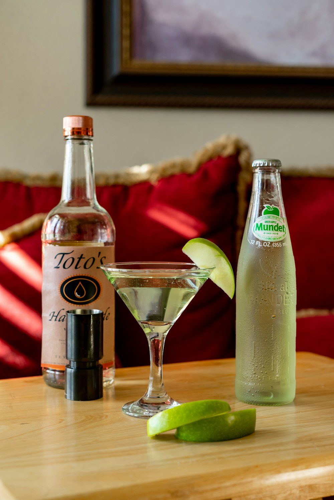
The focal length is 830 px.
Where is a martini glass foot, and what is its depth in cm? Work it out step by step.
Location: (148, 407)
Edges: (122, 410), (181, 403)
Span in pixels = sqrt((181 - 122)^2 + (410 - 403)^2) = 59 px
True span: about 5.8 cm
Distance = focal length * true span / span in pixels = 830 * 5.8 / 59 = 81.6 cm
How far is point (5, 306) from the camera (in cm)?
107.9
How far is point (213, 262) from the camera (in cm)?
83.5
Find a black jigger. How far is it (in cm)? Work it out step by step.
Location: (84, 355)
Edges: (83, 400), (84, 309)
Span in pixels = sqrt((84 - 83)^2 + (400 - 309)^2) = 91 px
True span: about 9.3 cm
Distance = focal length * true span / span in pixels = 830 * 9.3 / 91 = 84.8 cm
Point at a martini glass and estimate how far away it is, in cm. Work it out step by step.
Location: (155, 314)
Edges: (149, 416), (158, 262)
Span in pixels = sqrt((158 - 149)^2 + (416 - 262)^2) = 154 px
True span: about 15.0 cm
Distance = focal length * true span / span in pixels = 830 * 15.0 / 154 = 80.8 cm
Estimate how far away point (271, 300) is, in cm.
82.3
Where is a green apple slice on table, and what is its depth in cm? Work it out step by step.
Location: (185, 414)
Edges: (147, 426), (226, 402)
Span in pixels = sqrt((226 - 147)^2 + (426 - 402)^2) = 83 px
True span: about 7.2 cm
Distance = focal length * true span / span in pixels = 830 * 7.2 / 83 = 72.0 cm
